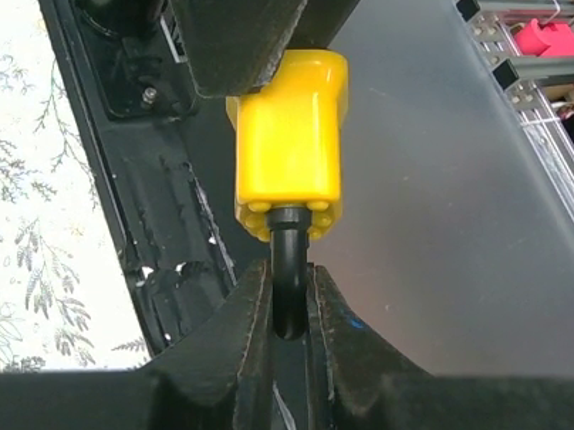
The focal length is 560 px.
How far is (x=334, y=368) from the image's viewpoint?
0.261 ft

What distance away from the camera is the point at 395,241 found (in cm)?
51.1

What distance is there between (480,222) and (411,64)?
196 millimetres

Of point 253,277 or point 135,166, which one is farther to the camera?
point 135,166

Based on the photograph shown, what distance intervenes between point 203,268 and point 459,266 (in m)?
0.26

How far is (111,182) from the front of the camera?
1.357ft

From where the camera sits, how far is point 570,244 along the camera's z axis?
0.63 meters

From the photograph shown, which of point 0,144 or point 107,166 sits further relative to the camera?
point 107,166

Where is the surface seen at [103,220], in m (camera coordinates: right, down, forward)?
(-0.130, 0.004, 0.396)

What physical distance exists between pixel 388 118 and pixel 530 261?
21.4 centimetres

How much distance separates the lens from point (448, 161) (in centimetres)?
58.9

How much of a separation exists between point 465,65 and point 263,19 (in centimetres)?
62.9

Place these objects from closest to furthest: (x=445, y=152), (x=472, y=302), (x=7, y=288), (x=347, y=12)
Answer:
(x=347, y=12)
(x=7, y=288)
(x=472, y=302)
(x=445, y=152)

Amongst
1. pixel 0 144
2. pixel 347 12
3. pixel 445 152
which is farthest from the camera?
pixel 445 152

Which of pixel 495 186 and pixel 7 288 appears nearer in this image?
pixel 7 288

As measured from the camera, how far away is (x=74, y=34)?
1.458 ft

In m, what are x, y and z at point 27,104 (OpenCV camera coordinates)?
(-0.189, -0.081, 0.406)

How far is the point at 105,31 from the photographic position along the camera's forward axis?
449 mm

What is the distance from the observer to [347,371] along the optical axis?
0.08 metres

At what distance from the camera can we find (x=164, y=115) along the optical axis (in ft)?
1.48

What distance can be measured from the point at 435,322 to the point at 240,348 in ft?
1.43

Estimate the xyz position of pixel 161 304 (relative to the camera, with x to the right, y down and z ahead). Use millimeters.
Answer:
(-88, 63, 393)
